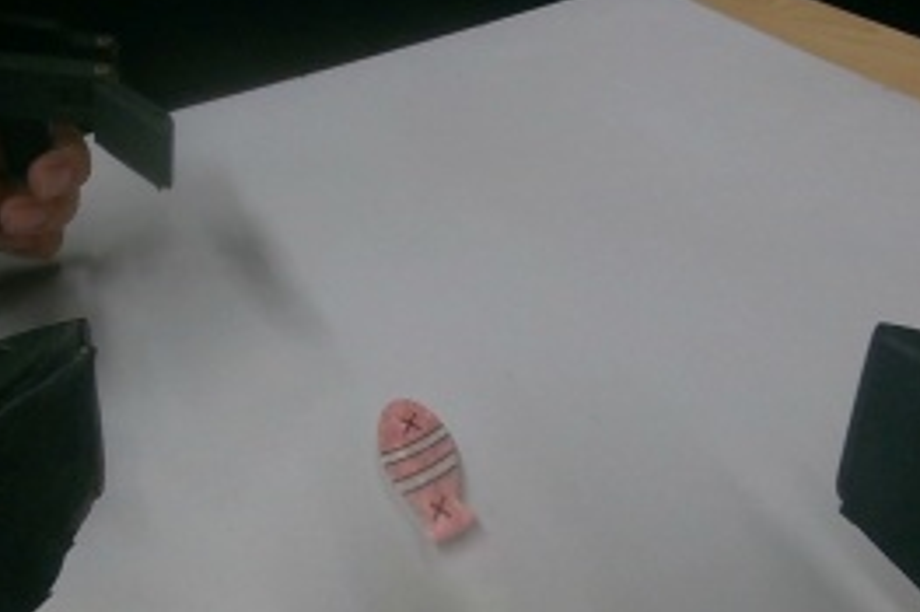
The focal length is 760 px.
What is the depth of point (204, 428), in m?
0.265
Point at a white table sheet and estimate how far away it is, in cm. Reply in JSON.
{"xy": [575, 225], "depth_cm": 32.7}
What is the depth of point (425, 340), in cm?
28.5
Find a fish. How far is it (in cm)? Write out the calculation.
Pixel: (421, 459)
Opposite edges: (391, 480), (460, 457)
Size in the image = sqrt((460 - 391)^2 + (480 - 457)^2) = 73 px
Physical size: about 2.3 cm
Depth = focal length * physical size / size in the image = 760 * 2.3 / 73 = 23.9 cm
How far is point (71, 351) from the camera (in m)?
0.076
